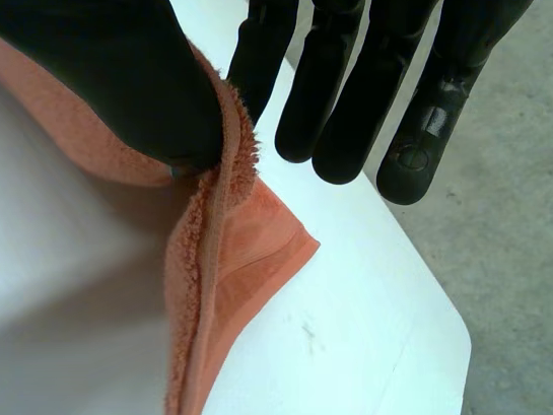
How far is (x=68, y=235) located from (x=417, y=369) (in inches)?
17.79

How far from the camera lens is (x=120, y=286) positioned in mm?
299

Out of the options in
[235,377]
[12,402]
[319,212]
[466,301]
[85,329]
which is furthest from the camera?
[466,301]

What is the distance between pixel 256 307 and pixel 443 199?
17.78 inches

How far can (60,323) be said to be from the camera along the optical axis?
25.8cm

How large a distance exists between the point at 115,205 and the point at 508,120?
580 mm

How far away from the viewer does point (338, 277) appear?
0.503 meters

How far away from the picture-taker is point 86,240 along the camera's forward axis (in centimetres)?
29.9

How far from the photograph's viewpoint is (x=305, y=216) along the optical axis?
52.2 cm

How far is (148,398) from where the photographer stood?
0.274 meters

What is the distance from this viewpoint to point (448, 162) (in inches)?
26.32

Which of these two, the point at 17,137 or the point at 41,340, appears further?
the point at 17,137

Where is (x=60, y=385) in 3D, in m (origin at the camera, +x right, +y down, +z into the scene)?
(-0.129, 0.106, 0.242)

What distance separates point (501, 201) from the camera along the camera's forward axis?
0.643 meters

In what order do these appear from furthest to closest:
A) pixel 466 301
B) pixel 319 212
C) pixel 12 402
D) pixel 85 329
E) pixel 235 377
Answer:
pixel 466 301, pixel 319 212, pixel 235 377, pixel 85 329, pixel 12 402

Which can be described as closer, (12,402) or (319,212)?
(12,402)

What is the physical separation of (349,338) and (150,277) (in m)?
0.247

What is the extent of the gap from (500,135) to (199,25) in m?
0.492

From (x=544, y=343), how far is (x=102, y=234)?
71.4 centimetres

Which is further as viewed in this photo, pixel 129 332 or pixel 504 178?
pixel 504 178

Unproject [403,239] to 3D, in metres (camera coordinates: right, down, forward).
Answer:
(0.226, 0.057, 0.712)

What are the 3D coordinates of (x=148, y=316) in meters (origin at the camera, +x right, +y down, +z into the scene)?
(-0.096, 0.081, 0.303)

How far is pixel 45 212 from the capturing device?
287 mm
